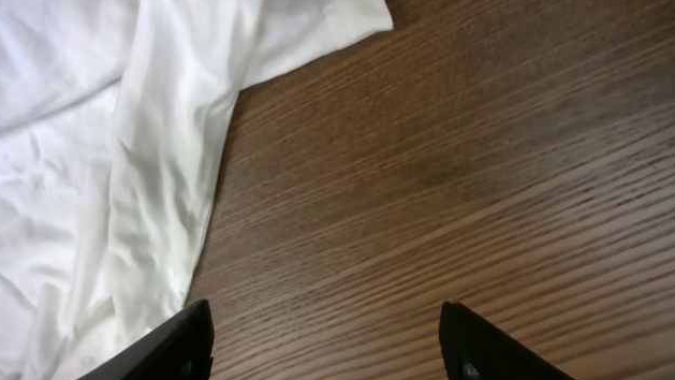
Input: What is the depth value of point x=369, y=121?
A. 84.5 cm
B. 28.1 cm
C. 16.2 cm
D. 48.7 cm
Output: C
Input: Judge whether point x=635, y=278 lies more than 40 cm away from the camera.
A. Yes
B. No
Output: B
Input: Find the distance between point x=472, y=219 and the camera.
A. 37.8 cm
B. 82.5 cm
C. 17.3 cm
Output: C
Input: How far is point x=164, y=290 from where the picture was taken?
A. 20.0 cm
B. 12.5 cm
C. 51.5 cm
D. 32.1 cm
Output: A
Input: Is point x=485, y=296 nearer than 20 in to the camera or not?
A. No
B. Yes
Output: B
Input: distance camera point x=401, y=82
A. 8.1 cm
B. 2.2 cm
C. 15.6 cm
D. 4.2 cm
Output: C
